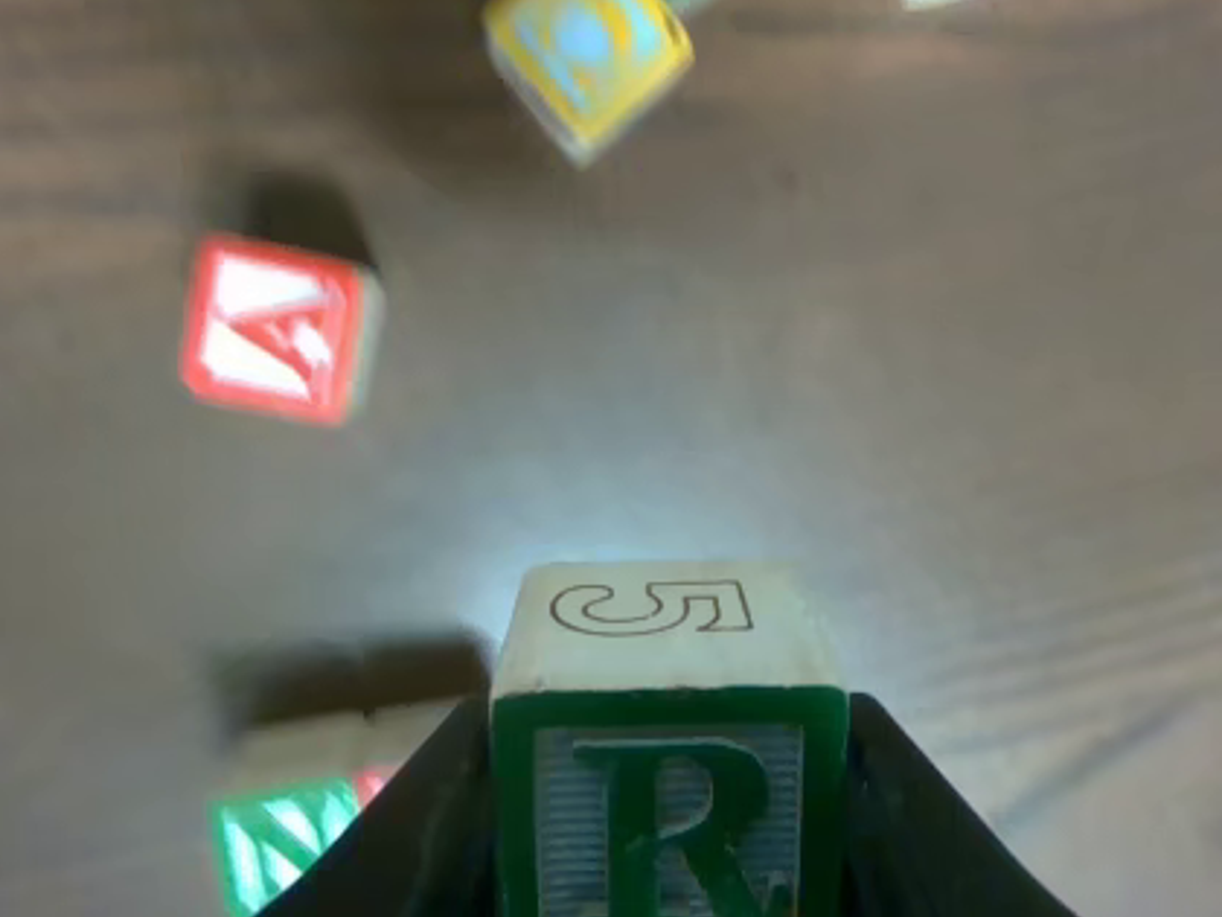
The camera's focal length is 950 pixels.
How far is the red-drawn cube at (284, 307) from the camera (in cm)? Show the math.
Actual size: about 3.1 cm
Edge pixels: (262, 410), (297, 251)
Size in the image = sqrt((297 - 262)^2 + (410 - 251)^2) = 163 px
Distance = focal length * actual size / size in the image = 950 * 3.1 / 163 = 18.1 cm
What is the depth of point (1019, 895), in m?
0.058
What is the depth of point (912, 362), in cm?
23.2
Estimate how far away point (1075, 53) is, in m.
0.228
